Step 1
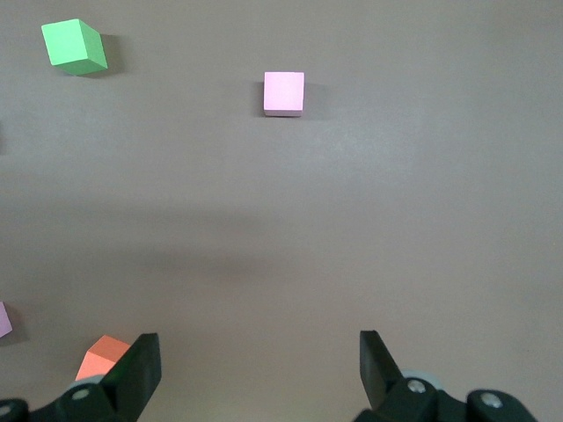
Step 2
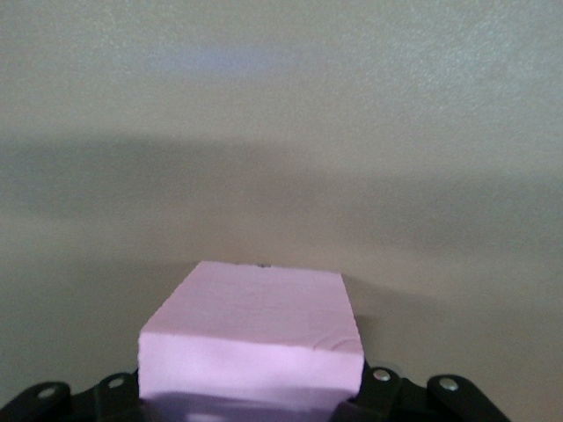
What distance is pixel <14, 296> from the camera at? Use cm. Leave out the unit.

15.7

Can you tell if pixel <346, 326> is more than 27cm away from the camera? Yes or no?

no

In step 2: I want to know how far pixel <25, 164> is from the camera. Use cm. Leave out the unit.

13.8

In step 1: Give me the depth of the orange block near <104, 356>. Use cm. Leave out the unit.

60.8

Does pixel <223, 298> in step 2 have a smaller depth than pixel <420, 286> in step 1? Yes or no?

yes

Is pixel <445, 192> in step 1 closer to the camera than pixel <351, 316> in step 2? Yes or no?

no

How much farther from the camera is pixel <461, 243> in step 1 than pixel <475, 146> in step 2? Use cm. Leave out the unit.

48.7

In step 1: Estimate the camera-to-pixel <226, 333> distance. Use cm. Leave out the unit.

65.1

